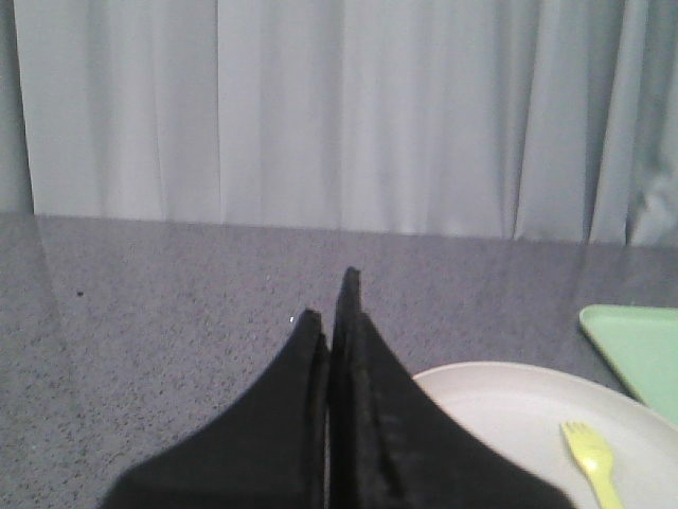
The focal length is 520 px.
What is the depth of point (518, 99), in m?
0.712
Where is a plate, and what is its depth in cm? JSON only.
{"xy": [509, 415], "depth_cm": 39.3}
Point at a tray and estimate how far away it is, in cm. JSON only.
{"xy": [636, 355], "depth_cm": 48.5}
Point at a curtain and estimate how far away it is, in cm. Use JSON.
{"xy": [319, 106], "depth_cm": 72.7}
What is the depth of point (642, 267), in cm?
68.6
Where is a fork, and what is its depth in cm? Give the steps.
Pixel: (593, 461)
Edges: (582, 472), (613, 454)
Size in the image = sqrt((613 - 582)**2 + (472 - 454)**2) = 36 px
Physical size ~ 2.5 cm
Distance from the camera = focal length * physical size / size in the image = 520 * 2.5 / 36 = 36.1 cm
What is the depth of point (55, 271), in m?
0.616
